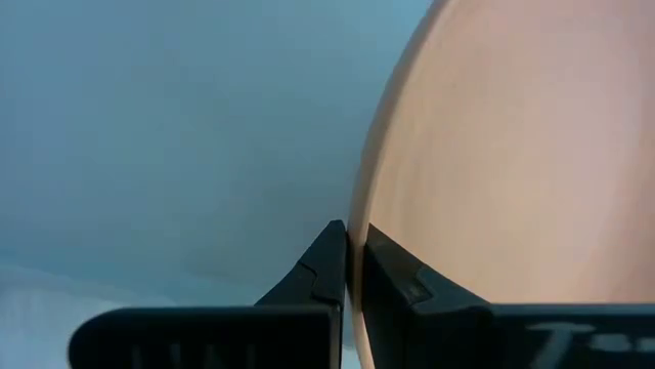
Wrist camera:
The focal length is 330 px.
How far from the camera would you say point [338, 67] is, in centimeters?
The camera is 27.7 centimeters from point [338, 67].
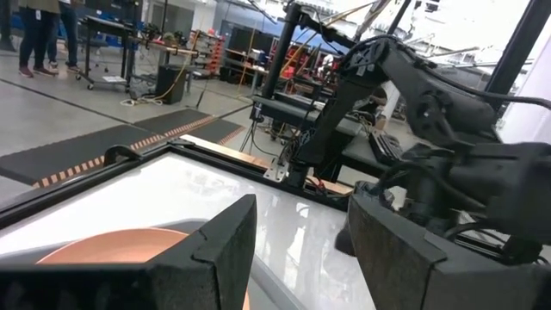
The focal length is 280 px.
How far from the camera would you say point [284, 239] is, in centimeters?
The camera is 59.4 centimeters from point [284, 239].
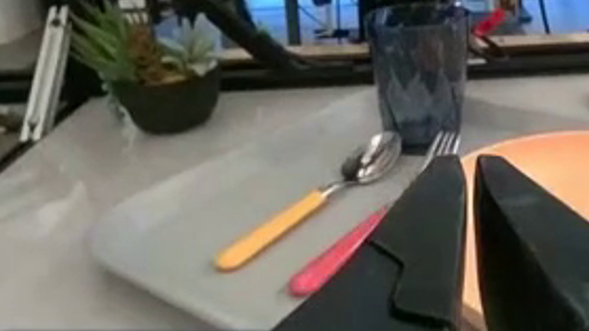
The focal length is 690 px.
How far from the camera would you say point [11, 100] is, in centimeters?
The camera is 82.8 centimeters from point [11, 100].
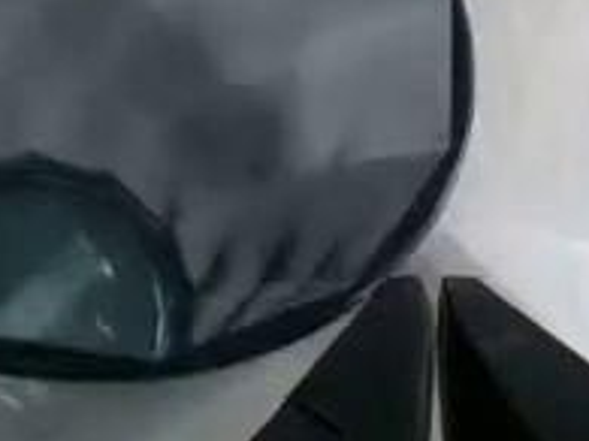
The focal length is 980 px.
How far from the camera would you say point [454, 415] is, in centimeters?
The camera is 9.2 centimeters from point [454, 415].
